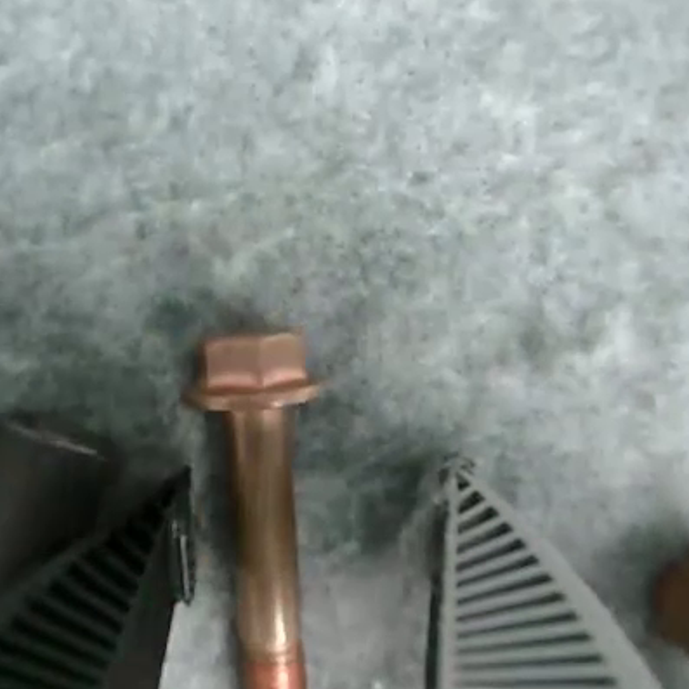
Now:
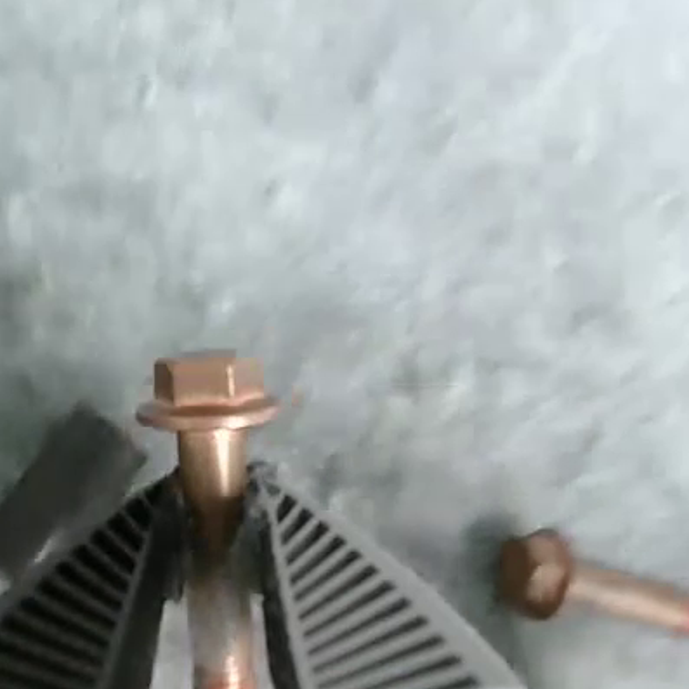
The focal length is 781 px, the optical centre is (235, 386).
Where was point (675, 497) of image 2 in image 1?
out of view
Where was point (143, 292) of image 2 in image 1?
[115, 245]
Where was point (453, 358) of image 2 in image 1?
[612, 287]
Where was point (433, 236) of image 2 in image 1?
[589, 83]
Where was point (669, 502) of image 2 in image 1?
out of view
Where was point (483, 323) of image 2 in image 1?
[666, 223]
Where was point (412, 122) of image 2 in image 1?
out of view
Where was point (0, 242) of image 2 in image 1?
out of view
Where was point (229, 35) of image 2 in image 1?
out of view
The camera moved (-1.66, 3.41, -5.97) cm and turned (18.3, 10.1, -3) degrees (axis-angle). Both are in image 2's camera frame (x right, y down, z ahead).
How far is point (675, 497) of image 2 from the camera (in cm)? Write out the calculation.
Same point in image 1: out of view, so can't triangulate
Depth by eye ≈ 19.8 cm
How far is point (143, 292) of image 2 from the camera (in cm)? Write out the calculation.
Same point in image 1: (115, 245)
Lens distortion: small
With the camera's turn undone = (115, 245) rotated by (-18.3, -10.1, 3) degrees = (-30, 486)
Shift in y = 486 - 292 = 194 px
Pixels from centre = 486 - 386 = 100 px
Depth = (focal length × move down - pixels from centre × move ahead) / shift = (781 × 3.41 - 100 × (-5.97)) / 194 = (2663.21 - (-597)) / 194 = 3260.21 / 194 = 16.8 cm
